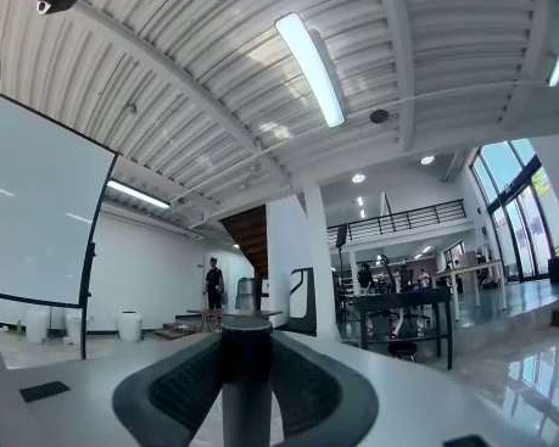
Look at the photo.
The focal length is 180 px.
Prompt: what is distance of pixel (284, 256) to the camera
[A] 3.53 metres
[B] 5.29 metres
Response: A

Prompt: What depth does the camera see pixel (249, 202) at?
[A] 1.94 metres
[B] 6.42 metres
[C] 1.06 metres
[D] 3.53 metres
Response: D

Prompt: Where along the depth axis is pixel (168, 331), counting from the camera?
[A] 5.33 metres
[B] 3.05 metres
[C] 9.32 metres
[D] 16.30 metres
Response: B

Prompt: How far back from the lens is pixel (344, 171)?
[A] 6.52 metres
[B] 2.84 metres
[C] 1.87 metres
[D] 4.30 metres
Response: B

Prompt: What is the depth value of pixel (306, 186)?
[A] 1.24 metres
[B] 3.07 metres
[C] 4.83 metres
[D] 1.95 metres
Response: B

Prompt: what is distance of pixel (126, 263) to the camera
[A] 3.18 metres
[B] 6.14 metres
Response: A

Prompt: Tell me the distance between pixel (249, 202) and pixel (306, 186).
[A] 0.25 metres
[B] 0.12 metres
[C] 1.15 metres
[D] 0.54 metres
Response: C

